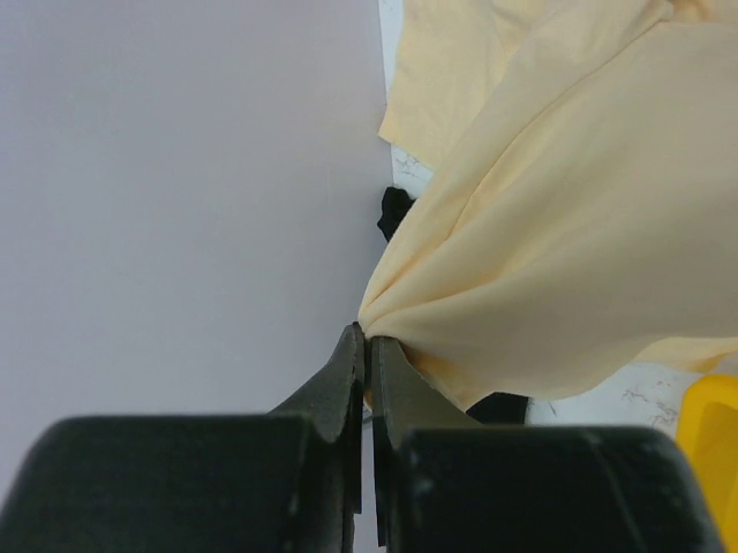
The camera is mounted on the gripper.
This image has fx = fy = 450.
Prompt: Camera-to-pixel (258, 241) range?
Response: 473 mm

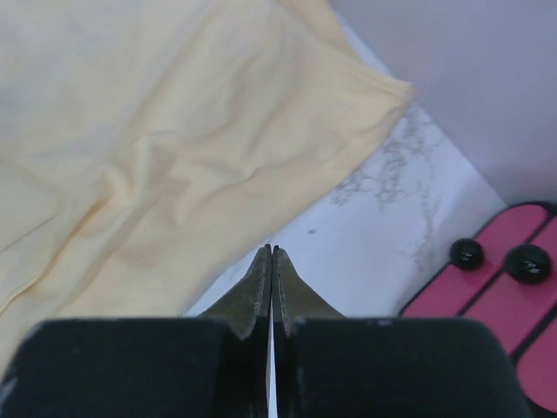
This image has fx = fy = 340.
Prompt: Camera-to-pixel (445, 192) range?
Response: 348 mm

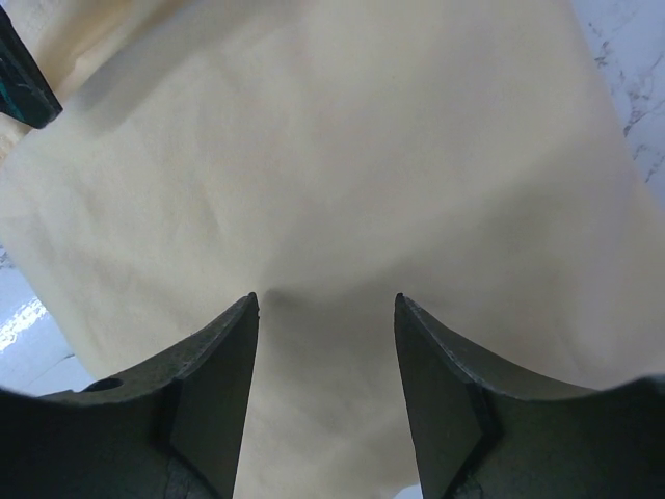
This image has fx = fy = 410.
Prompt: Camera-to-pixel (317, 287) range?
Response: 161 mm

